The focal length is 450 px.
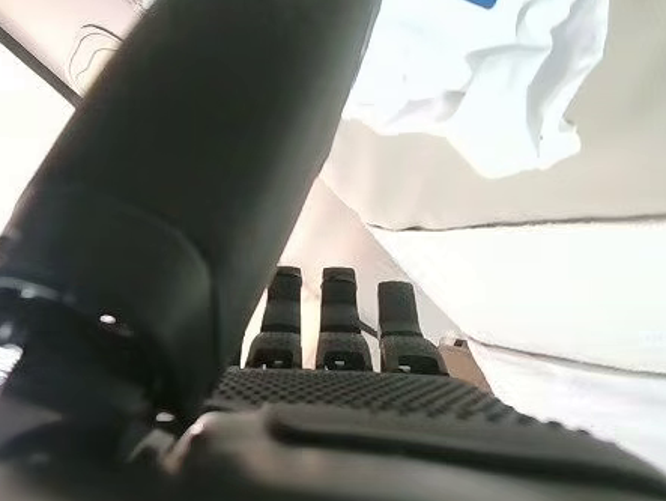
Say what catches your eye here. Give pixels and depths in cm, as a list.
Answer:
- white garment (481, 33): 39.4 cm

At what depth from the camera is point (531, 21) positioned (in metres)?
0.378

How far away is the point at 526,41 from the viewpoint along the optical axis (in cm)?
38.9

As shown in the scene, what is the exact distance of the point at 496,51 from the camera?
0.401 metres

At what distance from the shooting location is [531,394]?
39.79 inches

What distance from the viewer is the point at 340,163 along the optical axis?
691 mm

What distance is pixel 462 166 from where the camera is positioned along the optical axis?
0.558 meters
